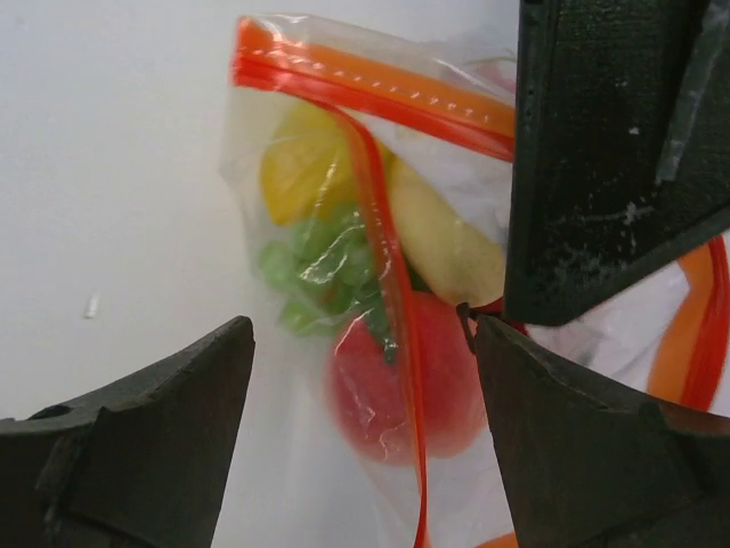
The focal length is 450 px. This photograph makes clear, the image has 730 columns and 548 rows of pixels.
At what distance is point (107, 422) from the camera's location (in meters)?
0.07

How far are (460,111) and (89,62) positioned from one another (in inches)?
6.68

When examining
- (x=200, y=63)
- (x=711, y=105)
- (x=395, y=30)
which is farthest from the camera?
(x=395, y=30)

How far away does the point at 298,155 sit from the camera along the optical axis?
0.20m

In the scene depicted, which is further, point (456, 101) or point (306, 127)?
point (306, 127)

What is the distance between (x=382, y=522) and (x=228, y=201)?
0.23 meters

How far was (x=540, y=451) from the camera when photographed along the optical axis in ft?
0.31

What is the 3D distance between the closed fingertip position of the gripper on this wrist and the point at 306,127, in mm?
105

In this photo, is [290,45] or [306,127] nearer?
[290,45]

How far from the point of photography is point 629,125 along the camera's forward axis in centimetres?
7.0

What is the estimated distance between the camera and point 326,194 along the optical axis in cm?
20.0

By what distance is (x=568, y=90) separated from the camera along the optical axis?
0.232ft

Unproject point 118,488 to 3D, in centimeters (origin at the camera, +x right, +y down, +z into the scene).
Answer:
(-3.8, 3.3, 6.7)

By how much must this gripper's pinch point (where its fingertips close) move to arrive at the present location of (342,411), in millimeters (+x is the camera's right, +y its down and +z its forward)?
(-13, 63, 110)

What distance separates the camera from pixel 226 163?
0.21 meters

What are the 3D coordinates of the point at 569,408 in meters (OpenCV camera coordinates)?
(0.036, 0.024, 0.080)

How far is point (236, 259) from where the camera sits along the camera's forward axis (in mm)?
223

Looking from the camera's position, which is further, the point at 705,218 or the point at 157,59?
the point at 157,59

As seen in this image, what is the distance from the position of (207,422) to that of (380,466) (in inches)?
7.92

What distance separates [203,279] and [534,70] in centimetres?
18.4

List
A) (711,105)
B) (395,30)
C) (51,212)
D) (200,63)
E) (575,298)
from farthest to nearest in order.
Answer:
(395,30), (200,63), (51,212), (575,298), (711,105)

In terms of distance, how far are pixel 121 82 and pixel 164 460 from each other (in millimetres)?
171

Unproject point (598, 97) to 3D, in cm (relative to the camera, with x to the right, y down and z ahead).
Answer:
(3.6, -2.8, 6.9)

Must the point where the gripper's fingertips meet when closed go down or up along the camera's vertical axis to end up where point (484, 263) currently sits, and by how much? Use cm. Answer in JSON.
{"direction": "up", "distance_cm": 2.1}

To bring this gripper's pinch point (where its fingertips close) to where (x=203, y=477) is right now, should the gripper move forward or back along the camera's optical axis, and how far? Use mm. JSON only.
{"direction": "back", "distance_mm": 48}

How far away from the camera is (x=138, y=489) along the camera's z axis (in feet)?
0.24

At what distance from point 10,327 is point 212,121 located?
0.12 metres
